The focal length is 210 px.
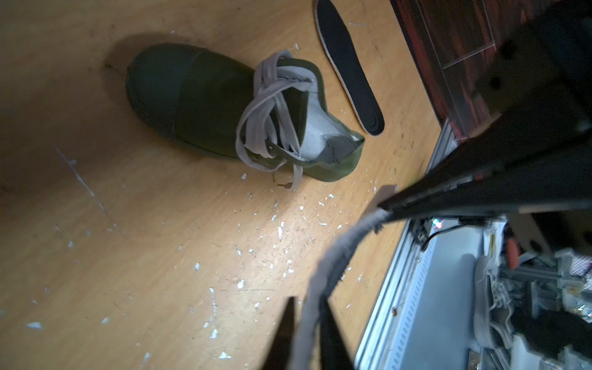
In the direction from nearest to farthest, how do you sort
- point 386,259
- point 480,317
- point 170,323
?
point 170,323 < point 386,259 < point 480,317

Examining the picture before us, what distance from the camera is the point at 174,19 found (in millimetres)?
222

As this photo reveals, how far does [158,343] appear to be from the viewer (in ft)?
0.628

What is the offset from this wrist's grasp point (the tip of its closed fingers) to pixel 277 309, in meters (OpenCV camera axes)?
(-0.031, 0.097, 0.171)

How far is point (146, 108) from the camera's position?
7.29 inches

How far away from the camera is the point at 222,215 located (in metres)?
0.235

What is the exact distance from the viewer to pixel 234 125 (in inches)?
7.58

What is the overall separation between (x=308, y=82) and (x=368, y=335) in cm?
39.4

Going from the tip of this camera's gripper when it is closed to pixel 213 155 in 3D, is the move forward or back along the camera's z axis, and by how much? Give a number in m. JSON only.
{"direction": "forward", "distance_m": 0.115}

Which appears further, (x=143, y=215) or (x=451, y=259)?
(x=451, y=259)

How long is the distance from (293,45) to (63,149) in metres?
0.293

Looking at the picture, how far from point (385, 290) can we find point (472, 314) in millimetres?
494

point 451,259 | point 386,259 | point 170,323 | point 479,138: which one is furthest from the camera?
point 451,259

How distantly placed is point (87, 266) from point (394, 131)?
0.526 metres

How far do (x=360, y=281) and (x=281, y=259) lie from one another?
172mm

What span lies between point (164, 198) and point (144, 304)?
0.091 meters

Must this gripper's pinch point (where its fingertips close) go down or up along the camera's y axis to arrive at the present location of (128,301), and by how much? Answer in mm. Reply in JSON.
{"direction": "down", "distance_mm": 44}

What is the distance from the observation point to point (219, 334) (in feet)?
0.734

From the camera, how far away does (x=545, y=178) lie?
8.3 centimetres

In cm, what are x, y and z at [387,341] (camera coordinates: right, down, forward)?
(16.2, 27.3, 39.0)

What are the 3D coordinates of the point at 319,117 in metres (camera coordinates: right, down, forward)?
(0.021, -0.076, 0.243)

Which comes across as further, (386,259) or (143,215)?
(386,259)

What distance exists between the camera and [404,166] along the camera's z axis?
48.5 cm

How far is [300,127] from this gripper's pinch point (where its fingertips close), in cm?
14.2

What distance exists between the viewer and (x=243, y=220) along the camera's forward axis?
249 mm

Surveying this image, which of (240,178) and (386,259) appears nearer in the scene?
(240,178)

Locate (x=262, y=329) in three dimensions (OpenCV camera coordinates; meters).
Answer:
(-0.047, 0.163, 0.252)
